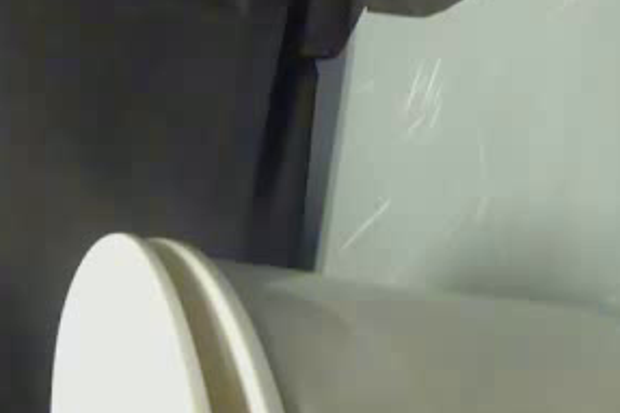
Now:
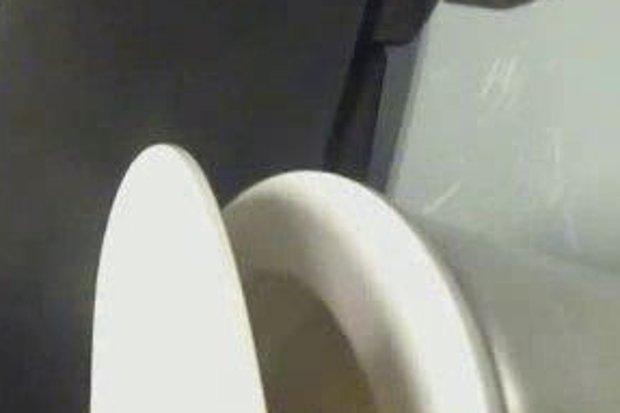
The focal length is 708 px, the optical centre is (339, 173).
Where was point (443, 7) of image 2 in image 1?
[367, 17]
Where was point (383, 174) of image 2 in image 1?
[320, 192]
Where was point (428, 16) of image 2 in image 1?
[353, 27]
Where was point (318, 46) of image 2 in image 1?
[239, 69]
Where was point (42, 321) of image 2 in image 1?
out of view
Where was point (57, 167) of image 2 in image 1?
out of view
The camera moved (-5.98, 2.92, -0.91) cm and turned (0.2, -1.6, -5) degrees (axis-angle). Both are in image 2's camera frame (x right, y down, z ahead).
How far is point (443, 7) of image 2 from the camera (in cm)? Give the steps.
Same point in image 1: (367, 17)
Lens distortion: too large to triangulate
Depth ≈ 89.8 cm
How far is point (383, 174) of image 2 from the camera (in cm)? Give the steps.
Same point in image 1: (320, 192)
Lens distortion: small
With the camera's turn undone = (320, 192) rotated by (-0.2, 1.6, 5) degrees = (338, 194)
Shift in x = 338 - 383 = -45 px
Pixels from centre = 338 - 339 = -1 px
Depth = (focal length · move right - pixels from centre · move ahead) / shift = (708 · (-5.98) - (-1) · (-0.91)) / (-45) = (-4233.84 - 0.91) / (-45) = -4234.75 / (-45) = 94.1 cm
